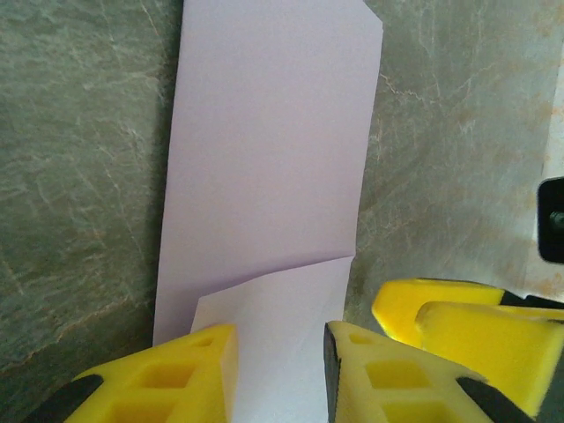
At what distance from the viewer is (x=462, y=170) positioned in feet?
0.829

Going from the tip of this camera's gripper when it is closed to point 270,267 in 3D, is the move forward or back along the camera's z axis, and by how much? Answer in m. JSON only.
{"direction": "forward", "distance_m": 0.027}

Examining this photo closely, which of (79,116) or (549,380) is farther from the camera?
(549,380)

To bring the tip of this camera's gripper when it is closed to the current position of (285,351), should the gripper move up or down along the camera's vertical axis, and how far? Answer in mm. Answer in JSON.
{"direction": "down", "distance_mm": 18}

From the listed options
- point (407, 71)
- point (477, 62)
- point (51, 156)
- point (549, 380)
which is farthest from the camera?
point (477, 62)

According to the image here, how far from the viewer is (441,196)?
230 millimetres

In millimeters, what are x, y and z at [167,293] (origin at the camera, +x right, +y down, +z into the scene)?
(-30, 22, 94)

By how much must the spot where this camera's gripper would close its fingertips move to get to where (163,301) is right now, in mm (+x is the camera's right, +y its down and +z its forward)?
(-32, -10, 0)

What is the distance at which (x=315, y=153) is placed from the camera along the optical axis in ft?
0.427

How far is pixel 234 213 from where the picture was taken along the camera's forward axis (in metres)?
0.107

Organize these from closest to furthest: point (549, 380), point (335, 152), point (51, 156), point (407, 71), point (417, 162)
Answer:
1. point (51, 156)
2. point (549, 380)
3. point (335, 152)
4. point (407, 71)
5. point (417, 162)

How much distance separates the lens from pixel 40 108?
0.069 meters

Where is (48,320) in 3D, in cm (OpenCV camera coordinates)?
(-5.0, 2.4, 7.5)

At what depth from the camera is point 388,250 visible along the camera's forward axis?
0.187 meters

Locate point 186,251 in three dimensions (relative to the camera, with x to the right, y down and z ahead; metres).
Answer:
(-0.026, 0.011, 0.097)

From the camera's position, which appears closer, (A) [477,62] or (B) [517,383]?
(B) [517,383]

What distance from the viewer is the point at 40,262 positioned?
0.239ft

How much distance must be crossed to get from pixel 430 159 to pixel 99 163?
188 millimetres

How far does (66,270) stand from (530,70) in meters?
0.454

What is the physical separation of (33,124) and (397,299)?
14.6cm

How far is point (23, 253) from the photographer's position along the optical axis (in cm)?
7.0

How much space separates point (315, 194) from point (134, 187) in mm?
70

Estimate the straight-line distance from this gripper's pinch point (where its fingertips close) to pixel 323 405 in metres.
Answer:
0.087

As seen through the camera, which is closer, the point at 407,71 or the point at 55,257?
the point at 55,257

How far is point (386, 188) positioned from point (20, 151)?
15.1 cm

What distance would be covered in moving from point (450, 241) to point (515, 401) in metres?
0.178

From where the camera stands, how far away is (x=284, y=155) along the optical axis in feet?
0.389
